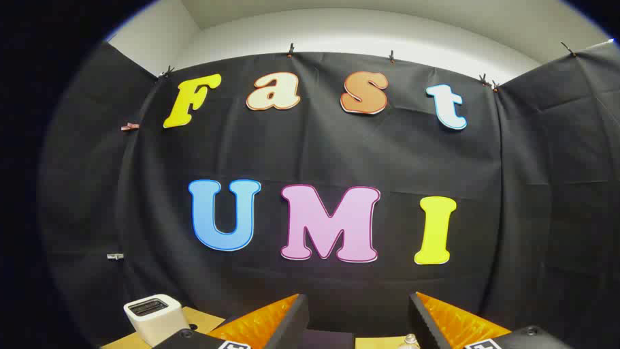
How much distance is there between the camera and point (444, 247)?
71.6 centimetres

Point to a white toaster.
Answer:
(156, 317)

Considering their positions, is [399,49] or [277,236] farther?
[399,49]

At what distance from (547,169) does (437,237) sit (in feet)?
2.031

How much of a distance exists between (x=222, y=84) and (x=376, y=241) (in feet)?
3.523

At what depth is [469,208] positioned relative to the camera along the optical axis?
741 mm

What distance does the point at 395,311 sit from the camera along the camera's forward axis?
670 mm

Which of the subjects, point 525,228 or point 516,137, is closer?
point 525,228

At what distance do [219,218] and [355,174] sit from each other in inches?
22.25

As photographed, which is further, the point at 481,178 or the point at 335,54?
the point at 335,54

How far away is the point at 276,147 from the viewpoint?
865 mm

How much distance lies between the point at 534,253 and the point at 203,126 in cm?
155.8

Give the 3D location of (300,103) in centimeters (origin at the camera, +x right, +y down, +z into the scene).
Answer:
(-5.1, -33.9, 90.0)

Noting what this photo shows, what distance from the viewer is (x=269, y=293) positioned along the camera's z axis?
0.740m

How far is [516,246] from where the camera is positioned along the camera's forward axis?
1.930 feet

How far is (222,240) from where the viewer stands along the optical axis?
80.4cm

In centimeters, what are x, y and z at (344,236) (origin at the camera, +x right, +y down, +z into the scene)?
(12.1, 25.3, 76.5)

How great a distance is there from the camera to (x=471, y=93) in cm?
87.4
